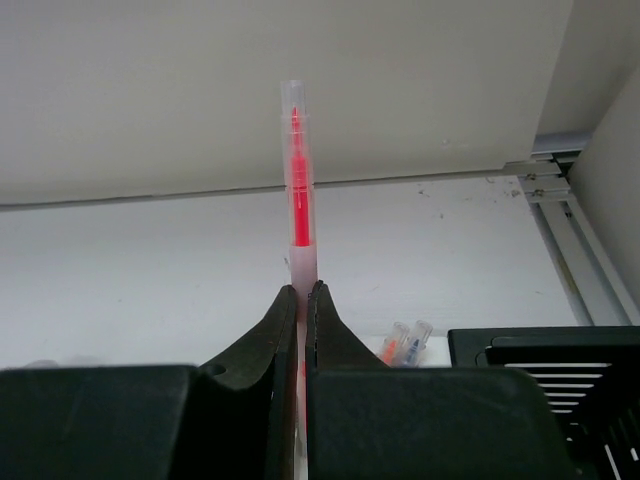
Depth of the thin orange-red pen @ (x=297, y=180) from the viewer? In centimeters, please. 14.0
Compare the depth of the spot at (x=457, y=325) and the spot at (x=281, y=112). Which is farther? spot at (x=281, y=112)
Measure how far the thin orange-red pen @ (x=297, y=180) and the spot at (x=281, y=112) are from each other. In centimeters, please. 32.9
